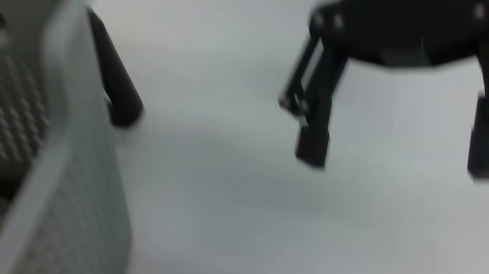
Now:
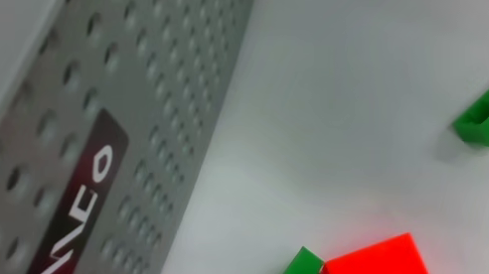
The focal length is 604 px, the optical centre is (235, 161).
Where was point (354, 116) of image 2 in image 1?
out of view
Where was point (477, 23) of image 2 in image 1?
[277, 259]
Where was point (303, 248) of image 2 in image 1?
out of view
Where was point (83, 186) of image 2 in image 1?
out of view
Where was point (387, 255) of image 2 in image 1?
out of view
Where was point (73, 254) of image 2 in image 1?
out of view
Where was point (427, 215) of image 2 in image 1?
out of view
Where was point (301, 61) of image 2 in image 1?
out of view
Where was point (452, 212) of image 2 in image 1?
out of view
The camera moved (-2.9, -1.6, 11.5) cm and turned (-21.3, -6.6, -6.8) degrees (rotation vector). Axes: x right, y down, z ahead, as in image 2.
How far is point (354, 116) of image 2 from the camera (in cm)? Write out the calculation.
In image 1: out of view, so can't triangulate
Estimated depth ≈ 23.8 cm
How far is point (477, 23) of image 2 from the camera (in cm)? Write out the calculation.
In image 1: (277, 259)
Lens distortion: small
Without the rotation = (277, 259) rotated by (21.3, 6.6, 6.8) degrees = (350, 40)
Disparity in x = 350 − 477 = -127 px
Pixels from centre = 350 − 235 = 115 px
Depth = (focal length × move right − pixels from centre × move ahead) / disparity = (604 × (-2.9) − 115 × 11.5) / (-127) = (-1751.6 − 1322.5) / (-127) = -3074.1 / (-127) = 24.2 cm
